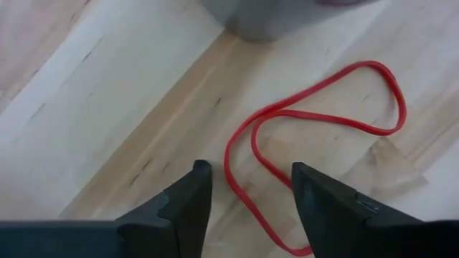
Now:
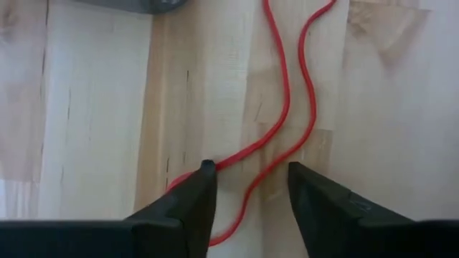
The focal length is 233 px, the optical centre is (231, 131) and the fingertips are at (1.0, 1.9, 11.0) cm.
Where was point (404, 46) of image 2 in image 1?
[394, 194]
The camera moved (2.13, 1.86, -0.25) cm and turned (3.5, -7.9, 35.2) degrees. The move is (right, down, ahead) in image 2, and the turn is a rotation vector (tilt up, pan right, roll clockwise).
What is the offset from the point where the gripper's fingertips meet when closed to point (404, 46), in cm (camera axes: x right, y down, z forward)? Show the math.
In image 1: (394, 194)
Lens distortion: small
Corrected for the turn = (394, 194) rotated by (-3.5, 7.9, -35.2) degrees = (459, 87)
Parallax in x = 459 − 404 = 55 px
Pixels from centre = 459 − 231 = 228 px
Depth = (focal length × move right − pixels from centre × move ahead) ÷ parallax = (233 × 2.13 − 228 × (-0.25)) ÷ 55 = (496.29 − (-57)) ÷ 55 = 553.29 ÷ 55 = 10.1 cm
Right of the camera = (x − centre x) × depth ÷ focal length = (404 − 231) × 10.1 ÷ 233 = 7.5 cm
Down from the camera = (y − centre y) × depth ÷ focal length = (46 − 131) × 10.1 ÷ 233 = -3.7 cm
Offset = (right, down, depth) − fingertips = (7.5, -3.7, 10.1) − (1.0, 1.9, 11.0) = (6.5, -5.6, -0.9) cm
Between the fingers? no
